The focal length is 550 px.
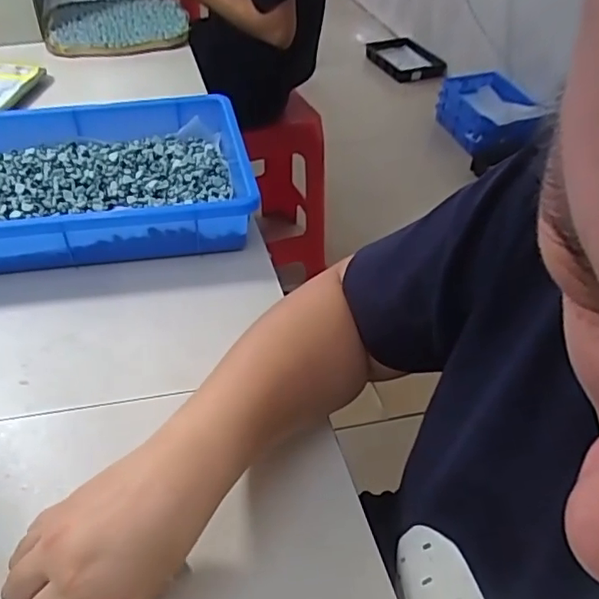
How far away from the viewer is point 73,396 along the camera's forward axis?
1.349 feet

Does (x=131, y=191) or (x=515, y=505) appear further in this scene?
(x=131, y=191)

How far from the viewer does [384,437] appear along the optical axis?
92.0 centimetres

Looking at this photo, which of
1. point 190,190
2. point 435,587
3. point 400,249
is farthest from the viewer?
point 190,190

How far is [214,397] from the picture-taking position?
12.56 inches

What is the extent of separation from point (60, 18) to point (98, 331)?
2.737 ft

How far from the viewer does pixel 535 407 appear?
279 millimetres

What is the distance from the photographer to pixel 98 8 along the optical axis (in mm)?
1079

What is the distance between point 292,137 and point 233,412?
1.274 meters

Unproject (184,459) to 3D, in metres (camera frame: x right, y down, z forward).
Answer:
(-0.061, 0.085, 0.281)

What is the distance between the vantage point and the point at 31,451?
0.375 m

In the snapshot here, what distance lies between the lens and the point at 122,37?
995 millimetres

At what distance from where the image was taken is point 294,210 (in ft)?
6.598

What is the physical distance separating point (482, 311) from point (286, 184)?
1527 millimetres

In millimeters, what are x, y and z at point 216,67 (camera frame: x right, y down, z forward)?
(-249, -665, 1660)

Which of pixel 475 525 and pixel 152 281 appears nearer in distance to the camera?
pixel 475 525

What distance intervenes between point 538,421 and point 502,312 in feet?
0.190

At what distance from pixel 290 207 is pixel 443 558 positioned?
1.748 meters

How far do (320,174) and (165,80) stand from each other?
0.710 m

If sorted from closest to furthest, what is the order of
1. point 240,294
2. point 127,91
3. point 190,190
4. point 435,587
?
point 435,587, point 240,294, point 190,190, point 127,91

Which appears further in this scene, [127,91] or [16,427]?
[127,91]

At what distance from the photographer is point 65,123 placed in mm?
654

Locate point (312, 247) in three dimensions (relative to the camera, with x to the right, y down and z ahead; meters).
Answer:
(0.032, -0.153, 1.747)
